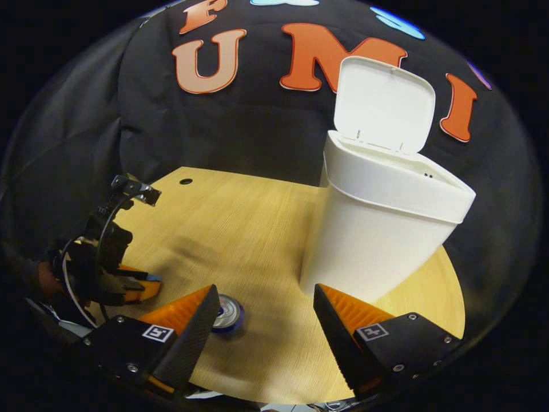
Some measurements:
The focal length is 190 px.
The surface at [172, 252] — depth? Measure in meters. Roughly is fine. 0.37
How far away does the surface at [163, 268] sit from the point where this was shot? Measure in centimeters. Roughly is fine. 33
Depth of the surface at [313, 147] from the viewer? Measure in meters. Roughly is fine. 0.57
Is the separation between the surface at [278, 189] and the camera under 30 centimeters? No.
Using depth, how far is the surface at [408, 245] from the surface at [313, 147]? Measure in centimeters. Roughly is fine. 48
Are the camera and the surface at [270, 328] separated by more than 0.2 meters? Yes.
